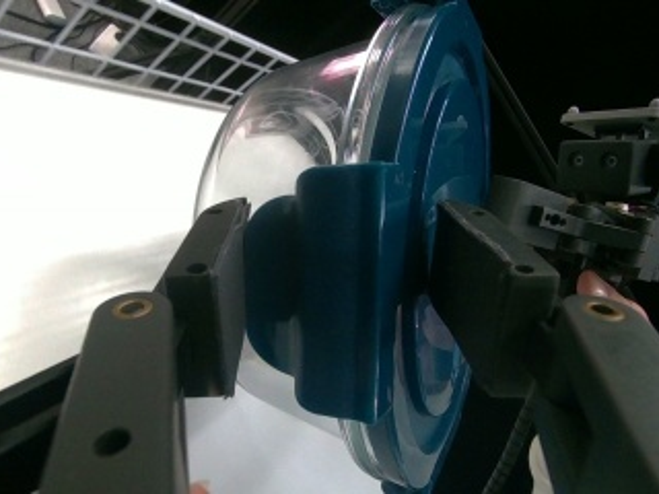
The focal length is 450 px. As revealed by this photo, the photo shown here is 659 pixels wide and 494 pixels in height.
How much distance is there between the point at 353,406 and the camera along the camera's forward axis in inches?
3.99

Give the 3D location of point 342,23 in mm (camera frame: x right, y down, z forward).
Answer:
(38, -658, 1314)

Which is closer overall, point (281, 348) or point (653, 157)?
point (281, 348)

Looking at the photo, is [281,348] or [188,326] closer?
[188,326]

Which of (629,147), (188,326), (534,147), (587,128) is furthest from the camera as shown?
(534,147)

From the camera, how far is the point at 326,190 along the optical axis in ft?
0.308

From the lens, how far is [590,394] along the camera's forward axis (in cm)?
6.2

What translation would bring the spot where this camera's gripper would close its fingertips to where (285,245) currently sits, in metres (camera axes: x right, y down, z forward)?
(-0.012, 0.004, 0.002)

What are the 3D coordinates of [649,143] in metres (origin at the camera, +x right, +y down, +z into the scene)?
(0.163, -0.053, 0.232)

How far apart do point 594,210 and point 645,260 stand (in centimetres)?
4.0

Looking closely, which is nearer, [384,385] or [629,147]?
[384,385]

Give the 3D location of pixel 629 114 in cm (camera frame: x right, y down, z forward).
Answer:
(15.8, -7.0, 24.0)

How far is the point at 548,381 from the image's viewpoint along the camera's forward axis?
75 mm

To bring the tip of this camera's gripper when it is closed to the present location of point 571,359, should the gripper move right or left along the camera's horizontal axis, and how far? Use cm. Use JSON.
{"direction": "right", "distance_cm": 3.6}

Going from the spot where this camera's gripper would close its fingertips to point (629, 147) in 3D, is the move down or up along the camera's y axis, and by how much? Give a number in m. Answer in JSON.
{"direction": "up", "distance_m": 0.046}

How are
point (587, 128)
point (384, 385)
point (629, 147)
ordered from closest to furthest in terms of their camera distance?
point (384, 385) → point (629, 147) → point (587, 128)

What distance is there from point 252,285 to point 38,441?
0.197ft

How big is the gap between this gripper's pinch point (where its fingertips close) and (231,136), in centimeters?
8.2

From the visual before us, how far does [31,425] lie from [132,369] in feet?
0.069

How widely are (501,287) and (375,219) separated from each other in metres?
0.028

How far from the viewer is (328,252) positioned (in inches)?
3.81

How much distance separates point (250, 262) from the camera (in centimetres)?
11.6

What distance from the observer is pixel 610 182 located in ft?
0.781

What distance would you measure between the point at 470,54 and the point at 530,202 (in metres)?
0.064

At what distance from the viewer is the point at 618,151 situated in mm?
234

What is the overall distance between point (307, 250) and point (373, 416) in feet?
0.133

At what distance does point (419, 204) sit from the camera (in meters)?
0.113
